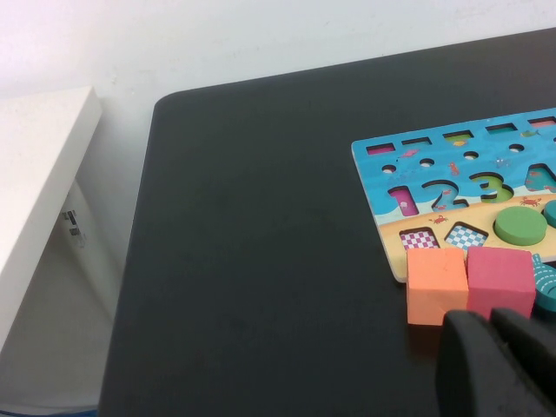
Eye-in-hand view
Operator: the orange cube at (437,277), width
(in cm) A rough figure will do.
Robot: 3cm wide.
